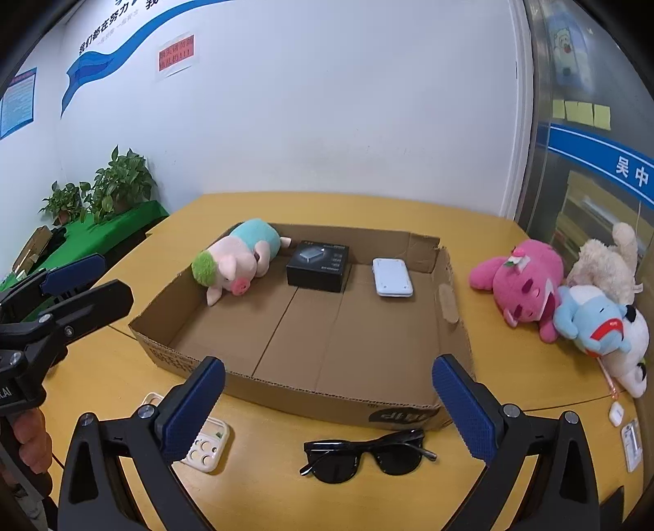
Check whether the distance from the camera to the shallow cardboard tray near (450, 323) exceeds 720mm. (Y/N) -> N
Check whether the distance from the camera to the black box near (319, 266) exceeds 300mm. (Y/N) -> Y
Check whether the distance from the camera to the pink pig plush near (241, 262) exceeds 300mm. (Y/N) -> Y
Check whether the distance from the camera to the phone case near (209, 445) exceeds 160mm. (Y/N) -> Y
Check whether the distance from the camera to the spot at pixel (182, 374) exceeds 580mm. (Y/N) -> N
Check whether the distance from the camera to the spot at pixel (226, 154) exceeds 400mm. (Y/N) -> Y
